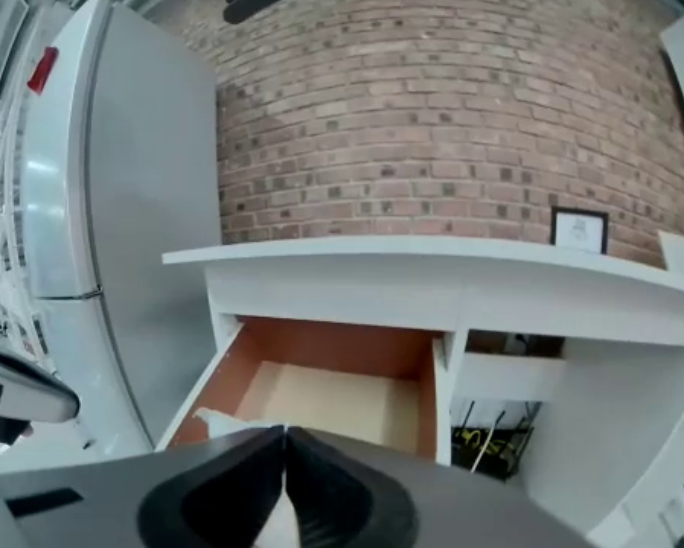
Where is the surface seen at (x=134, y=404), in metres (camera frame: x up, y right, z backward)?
(-0.318, -0.513, -0.369)

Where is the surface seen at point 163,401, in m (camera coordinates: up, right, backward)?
(-0.352, -0.495, -0.459)

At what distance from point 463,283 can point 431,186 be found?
23.86 inches

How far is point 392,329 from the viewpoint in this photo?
0.300 m

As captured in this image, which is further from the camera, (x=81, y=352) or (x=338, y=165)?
(x=338, y=165)

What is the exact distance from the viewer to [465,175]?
70.7 cm

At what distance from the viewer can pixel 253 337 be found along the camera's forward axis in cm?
34.5

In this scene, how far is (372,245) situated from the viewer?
187mm

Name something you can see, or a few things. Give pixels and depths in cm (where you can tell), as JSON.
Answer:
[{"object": "tall white fridge", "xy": [127, 198], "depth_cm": 39.7}, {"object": "brick wall", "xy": [441, 104]}, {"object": "drawer", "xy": [346, 398], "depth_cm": 32.1}, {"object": "white sheet", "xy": [224, 422]}]

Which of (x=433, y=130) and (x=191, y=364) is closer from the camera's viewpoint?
(x=191, y=364)

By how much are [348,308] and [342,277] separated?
1.38 inches

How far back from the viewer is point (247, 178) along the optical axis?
0.817m

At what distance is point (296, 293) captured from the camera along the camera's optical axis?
25.8 centimetres

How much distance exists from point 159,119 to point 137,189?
0.236m

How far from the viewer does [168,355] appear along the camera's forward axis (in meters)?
0.502

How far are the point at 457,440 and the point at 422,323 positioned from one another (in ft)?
2.879

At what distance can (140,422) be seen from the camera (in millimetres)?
374

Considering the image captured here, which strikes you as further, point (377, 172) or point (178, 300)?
point (377, 172)
